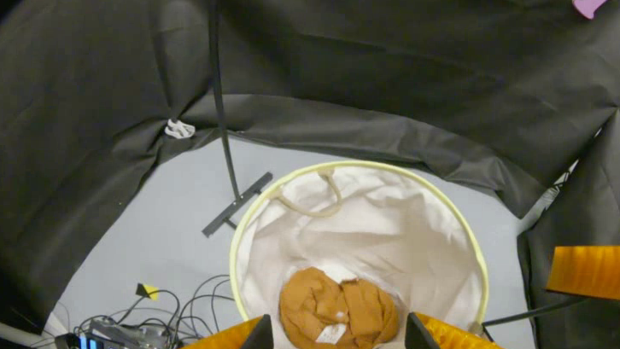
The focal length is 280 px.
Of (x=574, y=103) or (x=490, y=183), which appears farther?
(x=490, y=183)

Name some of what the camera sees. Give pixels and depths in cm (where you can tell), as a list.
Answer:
- flat foot bar (237, 204): 90.6 cm
- brown garment (338, 313)
- round white laundry hamper (358, 165): 45.8 cm

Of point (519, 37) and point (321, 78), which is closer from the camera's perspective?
point (519, 37)

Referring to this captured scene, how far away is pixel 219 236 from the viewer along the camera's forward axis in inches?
32.93

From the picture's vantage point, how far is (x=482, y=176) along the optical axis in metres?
0.981

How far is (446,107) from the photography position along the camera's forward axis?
794 millimetres

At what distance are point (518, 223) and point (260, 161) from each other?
1.147 meters

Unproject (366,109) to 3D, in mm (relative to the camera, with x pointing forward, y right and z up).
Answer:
(894, 183, 251)

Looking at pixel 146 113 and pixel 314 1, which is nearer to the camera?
pixel 314 1

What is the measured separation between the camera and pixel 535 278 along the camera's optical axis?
71.5cm

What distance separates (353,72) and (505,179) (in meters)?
0.803

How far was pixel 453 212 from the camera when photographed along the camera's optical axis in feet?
1.326

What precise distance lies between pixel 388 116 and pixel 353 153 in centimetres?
20.8

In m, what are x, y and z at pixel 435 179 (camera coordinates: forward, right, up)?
(1.075, 0.520, -0.016)

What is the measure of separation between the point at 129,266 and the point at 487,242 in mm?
1340

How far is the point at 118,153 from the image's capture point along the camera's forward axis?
85.2 cm

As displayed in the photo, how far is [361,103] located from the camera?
87.0 centimetres

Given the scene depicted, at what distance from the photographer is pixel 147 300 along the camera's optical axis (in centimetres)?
67.5
